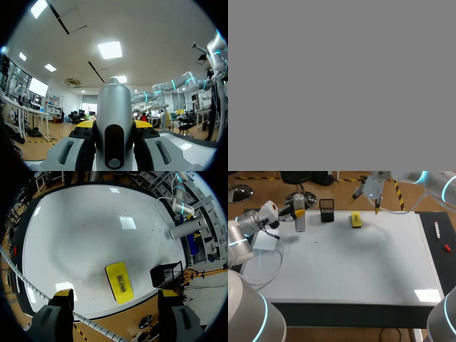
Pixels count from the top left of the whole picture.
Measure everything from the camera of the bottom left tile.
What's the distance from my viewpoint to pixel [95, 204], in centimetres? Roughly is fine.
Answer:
About 23 cm.
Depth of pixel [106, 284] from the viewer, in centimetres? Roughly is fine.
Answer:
About 20 cm.
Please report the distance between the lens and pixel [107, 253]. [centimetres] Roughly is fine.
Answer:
About 21 cm.
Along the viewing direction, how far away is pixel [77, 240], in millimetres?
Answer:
About 191 mm.
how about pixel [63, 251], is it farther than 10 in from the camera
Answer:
No.
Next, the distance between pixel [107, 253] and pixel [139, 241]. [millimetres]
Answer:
About 122 mm.
